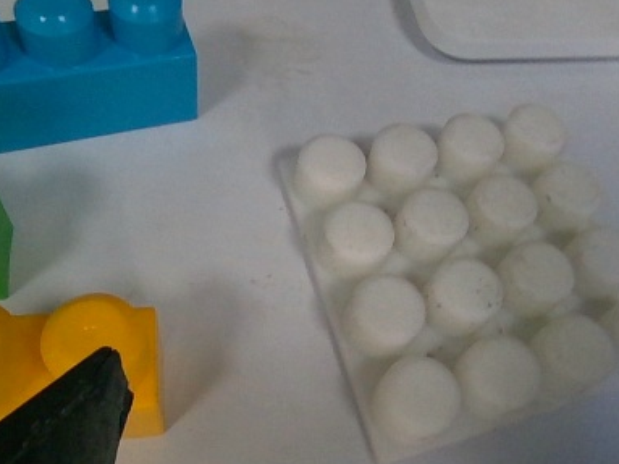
Operator: Estimate the distance between the camera and the small glossy yellow-orange two-stud block at (37,369).
[a] 13.5 inches
[b] 7.0 inches
Robot: b
Operator: what's the real distance the small glossy yellow-orange two-stud block at (37,369) to the spot at (299,107)
[a] 6.8 inches
[b] 23.5 inches
[c] 3.6 inches
[d] 12.6 inches
Robot: a
Operator: From the camera's point of view, is the spot at (576,92) or the blue three-stud brick at (54,60) farther away?
[a] the spot at (576,92)
[b] the blue three-stud brick at (54,60)
Robot: a
Operator: I'm trying to tell which is farther from the camera, the spot at (584,104) or the spot at (309,311).
[a] the spot at (584,104)
[b] the spot at (309,311)
Robot: a
Operator: Estimate depth: the spot at (23,149).
[a] 15.4 inches
[b] 7.1 inches
[c] 10.5 inches
[d] 22.6 inches
Robot: c
Operator: Need depth of the spot at (453,156) from the camera.
[a] 10.7 inches
[b] 5.1 inches
[c] 22.4 inches
Robot: a
Operator: Which of the spot at (4,102) or the spot at (299,107) is the shorter distance from the camera?
[a] the spot at (299,107)
[b] the spot at (4,102)
Robot: b
